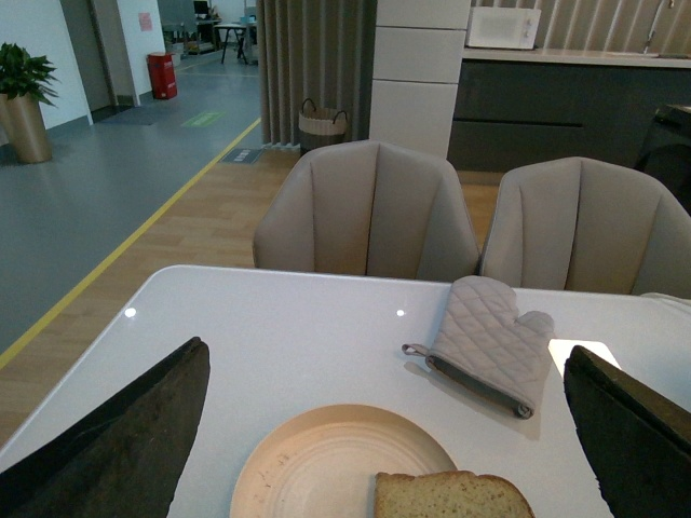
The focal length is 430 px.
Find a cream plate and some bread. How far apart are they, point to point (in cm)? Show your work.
Cream plate: pixel (315, 466), depth: about 45.0 cm
Bread: pixel (449, 493), depth: about 38.5 cm
Offset across the image: about 12.5 cm
Depth offset = 45.0 - 38.5 = 6.5 cm
Straight-line distance = sqrt(offset across the image^2 + depth offset^2) = sqrt(12.5^2 + 6.5^2) = 14.1 cm
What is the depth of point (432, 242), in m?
0.921
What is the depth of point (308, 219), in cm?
89.1
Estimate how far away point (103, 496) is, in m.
0.064
